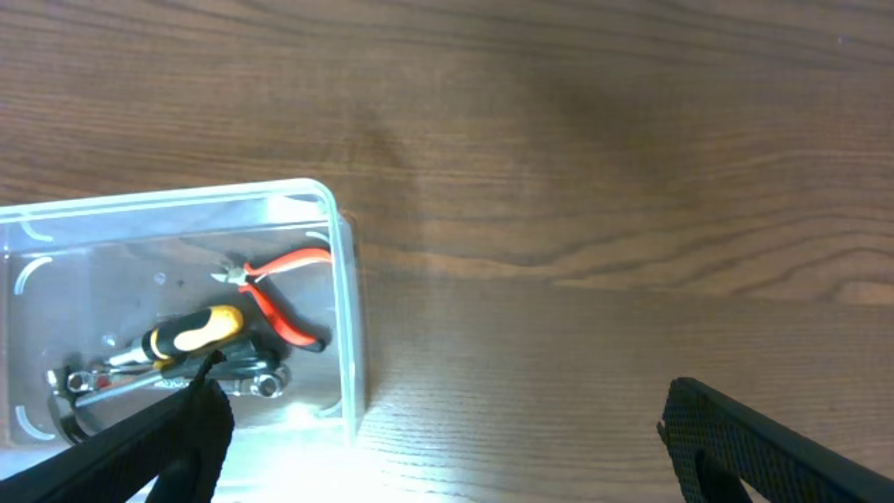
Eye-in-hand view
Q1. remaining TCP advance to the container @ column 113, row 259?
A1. 26.2 centimeters

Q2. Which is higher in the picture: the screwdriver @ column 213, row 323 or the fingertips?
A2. the screwdriver @ column 213, row 323

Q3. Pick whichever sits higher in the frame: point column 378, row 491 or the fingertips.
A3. the fingertips

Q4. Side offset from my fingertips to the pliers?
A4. left 16.3 centimeters

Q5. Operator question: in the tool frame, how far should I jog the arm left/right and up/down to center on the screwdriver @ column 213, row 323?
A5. left 16.8 centimeters, down 11.3 centimeters

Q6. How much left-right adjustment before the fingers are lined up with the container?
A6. left 27.5 centimeters

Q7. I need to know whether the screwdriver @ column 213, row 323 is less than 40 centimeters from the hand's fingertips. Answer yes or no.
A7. yes

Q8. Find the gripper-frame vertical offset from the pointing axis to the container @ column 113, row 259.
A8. down 9.1 centimeters

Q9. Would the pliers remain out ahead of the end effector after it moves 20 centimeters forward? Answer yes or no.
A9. yes

